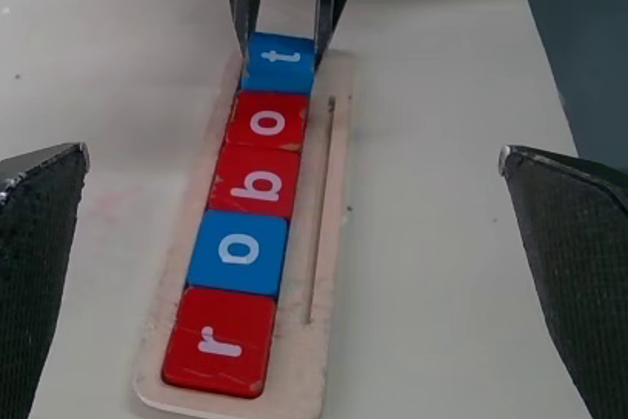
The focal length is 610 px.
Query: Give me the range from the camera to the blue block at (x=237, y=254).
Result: About 0.210 metres from the camera.
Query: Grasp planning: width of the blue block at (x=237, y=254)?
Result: 0.031 metres
